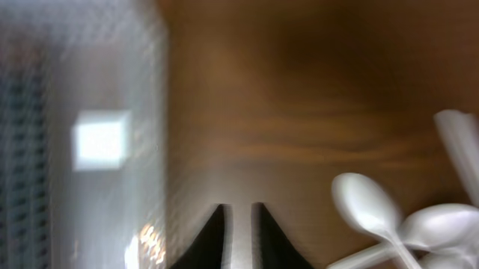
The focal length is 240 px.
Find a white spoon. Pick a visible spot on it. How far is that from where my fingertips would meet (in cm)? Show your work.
Where the fingertips would meet: pixel (236, 222), depth ≈ 9.5 cm
White spoon: pixel (364, 205), depth ≈ 23.6 cm
Ahead = object depth − fingertip depth = 23.6 − 9.5 = 14.1 cm
Right of the fingertips ≈ 12.5 cm
Down from the fingertips ≈ 3.6 cm
Straight-line distance = √(ahead² + right² + down²) = √(14.1² + 12.5² + 3.6²) = 19.2 cm
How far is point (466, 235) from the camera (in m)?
0.236
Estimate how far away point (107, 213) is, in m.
0.242
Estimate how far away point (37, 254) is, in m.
0.223
